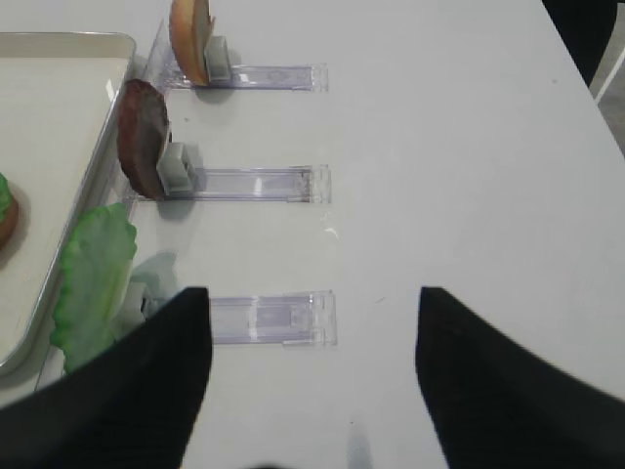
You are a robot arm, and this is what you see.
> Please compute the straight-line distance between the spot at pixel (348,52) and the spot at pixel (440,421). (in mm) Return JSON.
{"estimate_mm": 486}
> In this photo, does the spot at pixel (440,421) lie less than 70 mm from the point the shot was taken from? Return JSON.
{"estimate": false}
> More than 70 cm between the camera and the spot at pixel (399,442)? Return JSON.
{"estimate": false}
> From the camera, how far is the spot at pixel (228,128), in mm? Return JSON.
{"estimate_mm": 458}
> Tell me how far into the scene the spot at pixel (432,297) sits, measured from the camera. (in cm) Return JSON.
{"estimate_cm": 11.0}
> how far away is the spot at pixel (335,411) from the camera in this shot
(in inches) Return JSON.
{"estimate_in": 12.0}
